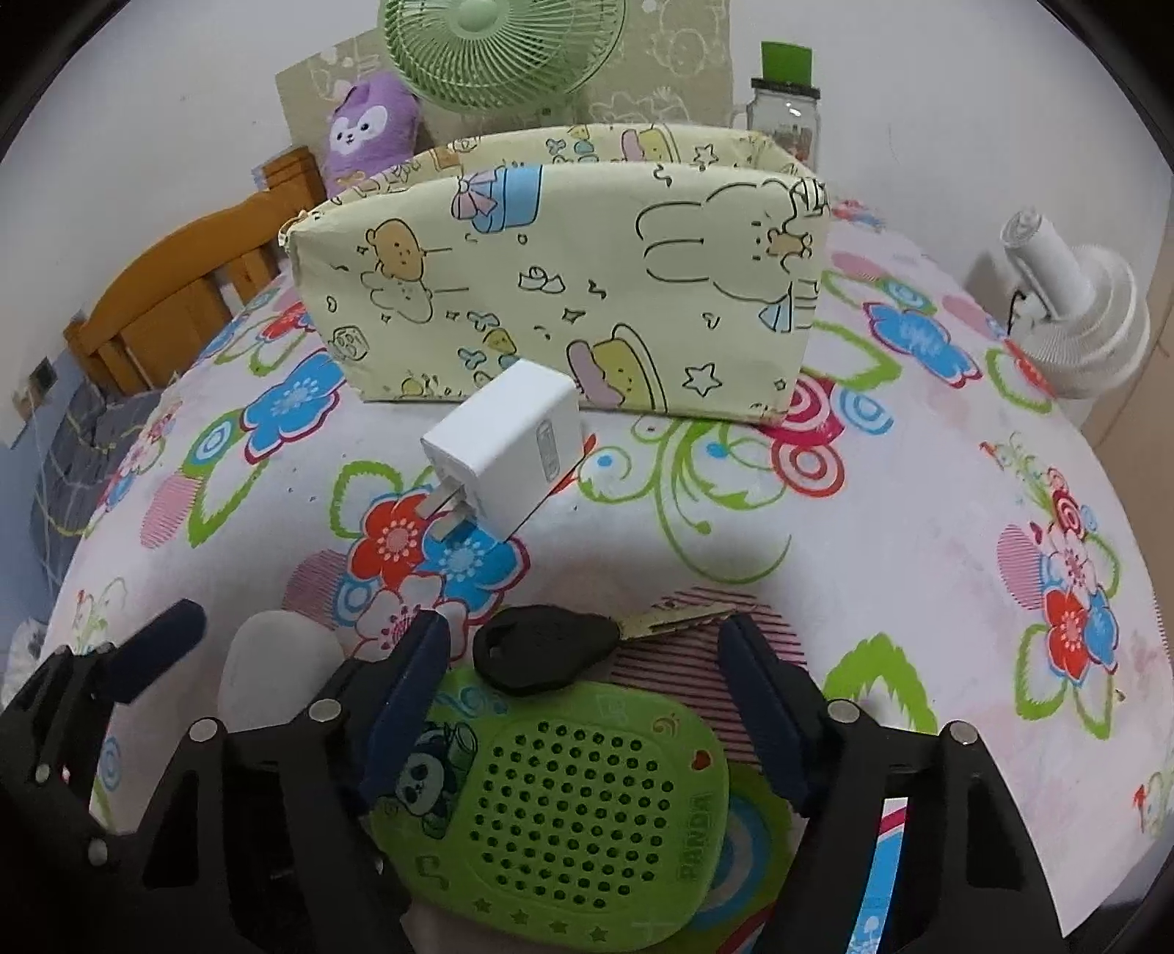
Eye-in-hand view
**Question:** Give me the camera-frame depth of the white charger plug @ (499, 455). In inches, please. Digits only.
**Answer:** 4.9

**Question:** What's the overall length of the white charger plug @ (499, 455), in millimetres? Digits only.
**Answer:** 59

